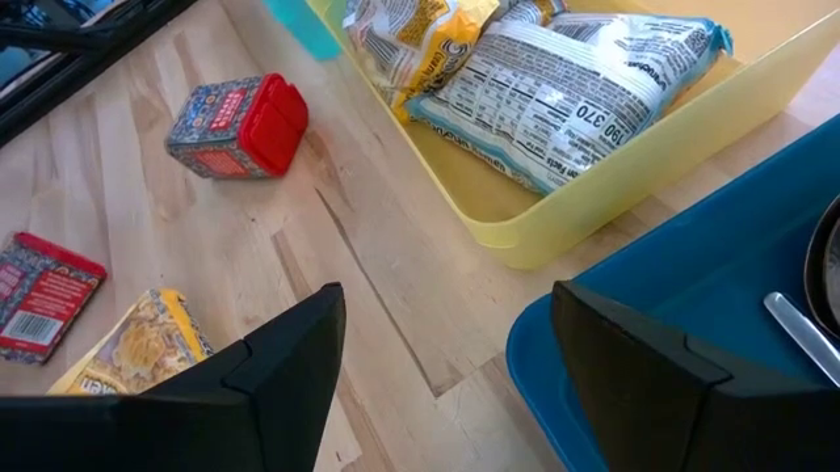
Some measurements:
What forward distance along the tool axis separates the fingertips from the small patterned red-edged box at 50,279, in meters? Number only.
0.174
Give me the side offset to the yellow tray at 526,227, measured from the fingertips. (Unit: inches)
right by 1.2
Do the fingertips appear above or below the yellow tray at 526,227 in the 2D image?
Below
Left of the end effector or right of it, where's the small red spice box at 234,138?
left
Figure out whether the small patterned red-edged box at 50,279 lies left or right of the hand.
left
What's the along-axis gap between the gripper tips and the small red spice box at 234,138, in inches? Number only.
7.5
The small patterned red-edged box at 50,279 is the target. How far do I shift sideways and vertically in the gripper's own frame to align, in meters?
left by 0.273, then down by 0.082
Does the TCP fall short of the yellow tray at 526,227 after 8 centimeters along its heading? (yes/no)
No
